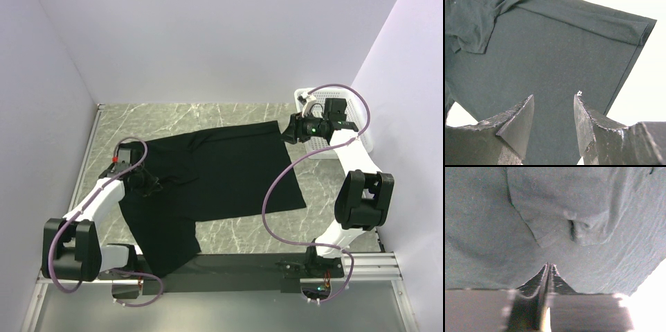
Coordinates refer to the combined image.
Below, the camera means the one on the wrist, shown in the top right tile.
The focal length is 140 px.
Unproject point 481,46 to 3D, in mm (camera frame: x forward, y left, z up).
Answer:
(421, 240, 109)

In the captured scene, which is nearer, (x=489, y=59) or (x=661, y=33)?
(x=661, y=33)

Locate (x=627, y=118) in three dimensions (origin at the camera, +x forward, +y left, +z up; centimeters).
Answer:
(27.0, -13.9, -7.4)

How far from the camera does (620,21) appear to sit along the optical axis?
27.7 centimetres

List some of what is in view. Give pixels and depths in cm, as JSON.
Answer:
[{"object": "sleeve", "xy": [472, 34], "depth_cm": 42.2}]

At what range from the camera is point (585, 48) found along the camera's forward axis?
1.027 ft

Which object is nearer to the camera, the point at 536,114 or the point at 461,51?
the point at 536,114

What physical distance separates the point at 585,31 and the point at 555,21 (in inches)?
3.33

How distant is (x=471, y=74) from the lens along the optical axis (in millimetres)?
425

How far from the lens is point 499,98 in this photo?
14.90 inches

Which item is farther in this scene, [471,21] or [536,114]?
[471,21]

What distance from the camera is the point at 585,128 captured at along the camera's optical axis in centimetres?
8.4

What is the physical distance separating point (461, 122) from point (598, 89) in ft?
1.394

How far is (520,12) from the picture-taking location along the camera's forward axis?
0.387 m

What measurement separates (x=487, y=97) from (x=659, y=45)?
1.449ft

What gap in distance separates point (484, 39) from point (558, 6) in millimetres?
248

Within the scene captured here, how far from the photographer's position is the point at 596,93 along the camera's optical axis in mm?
295

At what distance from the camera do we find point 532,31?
366 millimetres
